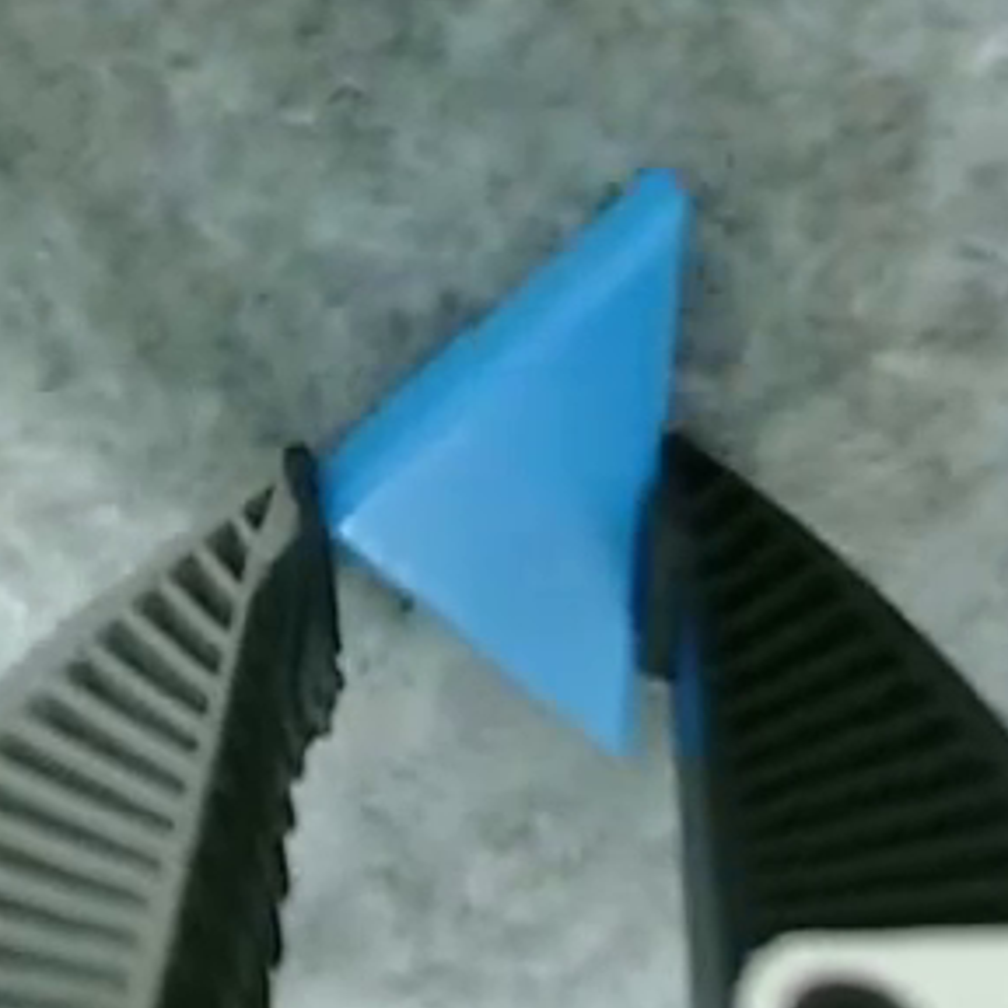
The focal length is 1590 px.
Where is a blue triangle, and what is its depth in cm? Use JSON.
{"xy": [523, 435], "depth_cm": 11.4}
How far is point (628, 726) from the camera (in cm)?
12.5
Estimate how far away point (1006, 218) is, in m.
0.117
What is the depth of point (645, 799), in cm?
13.7
